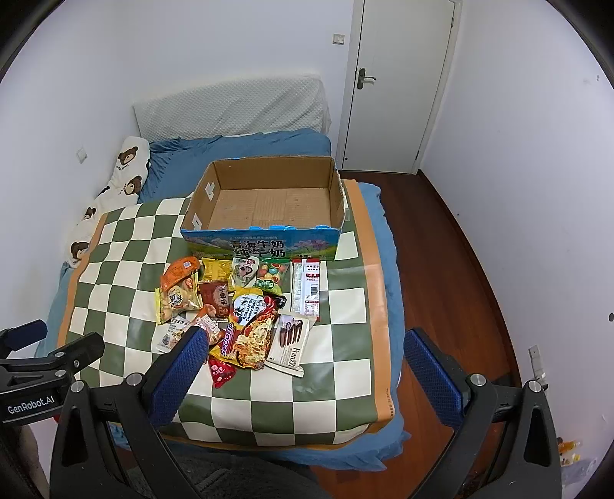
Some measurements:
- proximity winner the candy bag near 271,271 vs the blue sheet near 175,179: The candy bag.
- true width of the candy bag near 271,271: 5.8 cm.
